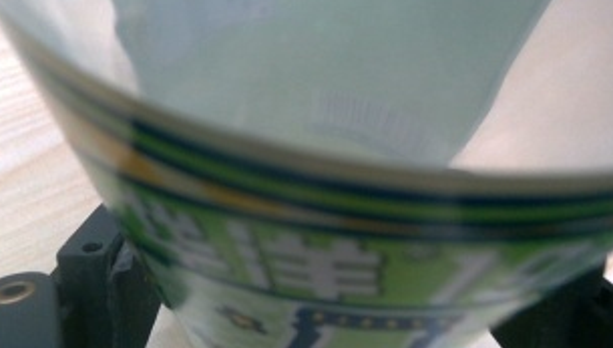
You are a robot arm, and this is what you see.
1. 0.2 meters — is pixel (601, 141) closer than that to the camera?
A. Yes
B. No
A
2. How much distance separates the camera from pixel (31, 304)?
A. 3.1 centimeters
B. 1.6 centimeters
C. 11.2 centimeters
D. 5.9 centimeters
D
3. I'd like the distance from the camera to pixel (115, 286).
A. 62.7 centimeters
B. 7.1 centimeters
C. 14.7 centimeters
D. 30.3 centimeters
B
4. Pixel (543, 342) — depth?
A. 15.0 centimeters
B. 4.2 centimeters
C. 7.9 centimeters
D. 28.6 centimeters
C
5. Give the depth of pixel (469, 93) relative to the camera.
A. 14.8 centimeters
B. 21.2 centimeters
A
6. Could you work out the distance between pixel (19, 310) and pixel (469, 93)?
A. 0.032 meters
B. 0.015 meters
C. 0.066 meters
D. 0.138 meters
D
